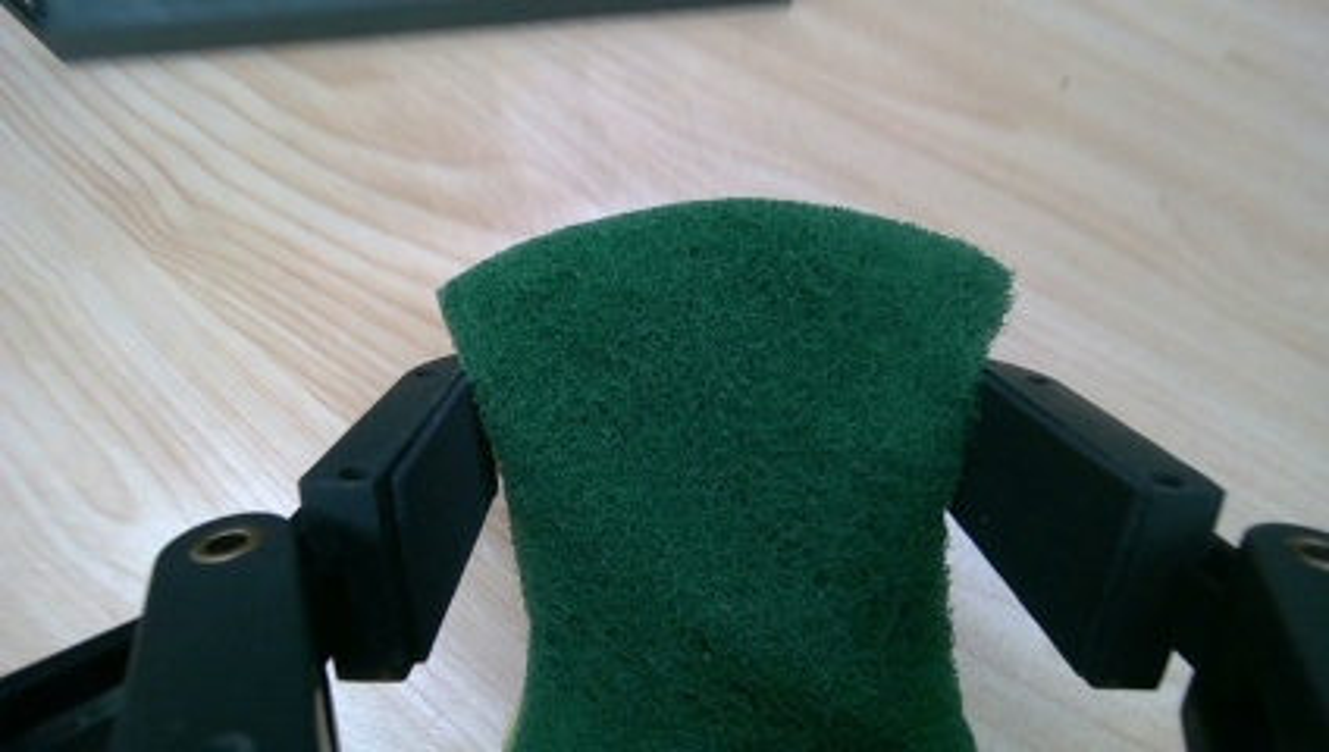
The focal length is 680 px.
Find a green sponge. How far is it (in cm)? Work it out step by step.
Location: (722, 352)
Opposite edges: (506, 476), (957, 476)
Apparent size = 957 − 506 = 451 px
Physical size ≈ 6.0 cm
Distance from the camera = focal length × physical size / apparent size = 680 × 6.0 / 451 = 9.0 cm
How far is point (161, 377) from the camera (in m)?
0.173
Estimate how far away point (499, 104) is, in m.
0.202
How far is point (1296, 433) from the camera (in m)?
0.164
